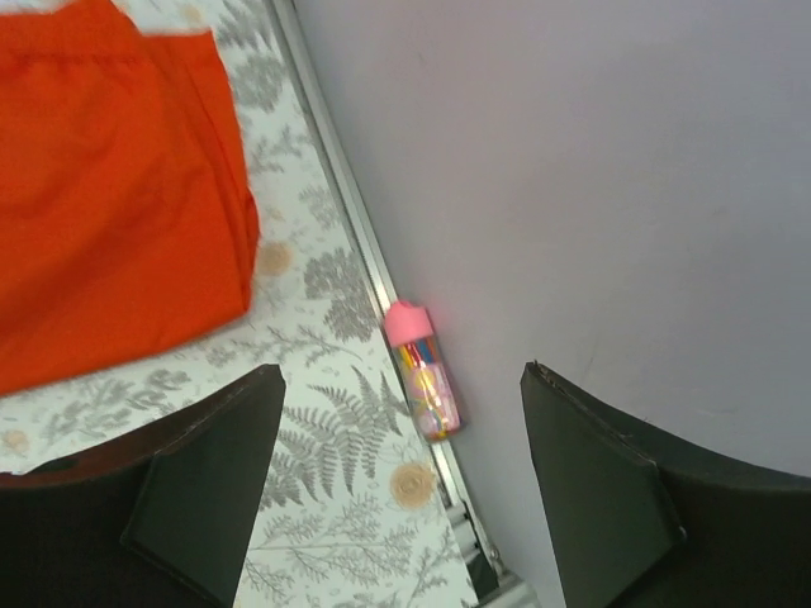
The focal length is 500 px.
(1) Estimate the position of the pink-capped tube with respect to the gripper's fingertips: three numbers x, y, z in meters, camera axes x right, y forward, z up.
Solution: (0.005, 0.303, -0.002)
